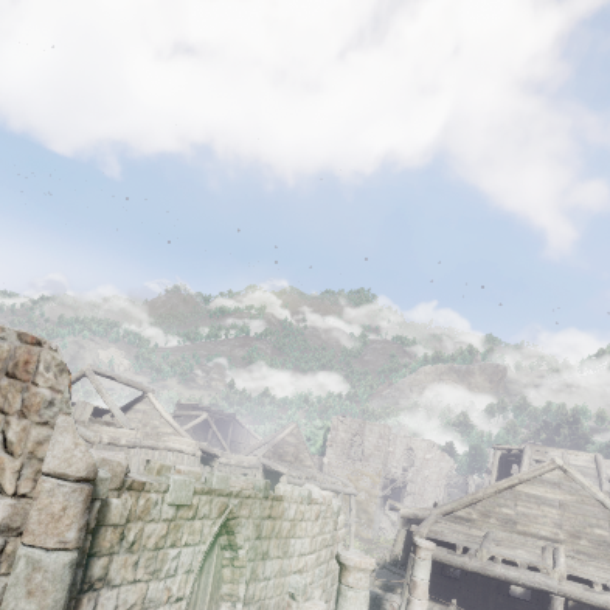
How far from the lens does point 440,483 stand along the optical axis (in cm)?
6951

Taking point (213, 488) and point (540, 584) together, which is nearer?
point (213, 488)

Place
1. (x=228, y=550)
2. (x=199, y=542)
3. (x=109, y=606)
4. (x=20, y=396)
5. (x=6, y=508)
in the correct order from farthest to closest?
(x=228, y=550) → (x=199, y=542) → (x=109, y=606) → (x=20, y=396) → (x=6, y=508)

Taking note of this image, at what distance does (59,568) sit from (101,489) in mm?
997

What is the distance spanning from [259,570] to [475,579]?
12770 mm

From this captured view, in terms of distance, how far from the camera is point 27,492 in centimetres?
441

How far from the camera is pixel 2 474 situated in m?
4.34

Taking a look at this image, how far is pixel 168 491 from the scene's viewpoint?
696 cm

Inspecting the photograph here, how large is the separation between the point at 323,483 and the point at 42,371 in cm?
3445

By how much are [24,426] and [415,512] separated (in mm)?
23599

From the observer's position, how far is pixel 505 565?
17.0 m

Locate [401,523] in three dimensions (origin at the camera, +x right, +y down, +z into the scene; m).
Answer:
(4.84, 11.38, 25.02)

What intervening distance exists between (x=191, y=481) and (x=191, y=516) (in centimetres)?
61

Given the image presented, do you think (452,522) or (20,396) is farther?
(452,522)

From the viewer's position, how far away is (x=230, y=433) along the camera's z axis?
5634cm

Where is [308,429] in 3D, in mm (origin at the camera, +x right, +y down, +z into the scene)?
(198, 15538, 59438)

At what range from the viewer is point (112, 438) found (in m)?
21.5

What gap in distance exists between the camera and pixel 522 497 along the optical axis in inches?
772

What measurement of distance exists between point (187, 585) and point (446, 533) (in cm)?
1410

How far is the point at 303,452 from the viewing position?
3813cm

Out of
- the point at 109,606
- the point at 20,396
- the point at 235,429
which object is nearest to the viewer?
the point at 20,396

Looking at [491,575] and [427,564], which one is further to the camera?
[491,575]

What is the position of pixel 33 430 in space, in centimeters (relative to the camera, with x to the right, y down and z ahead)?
(-263, 124, 446)
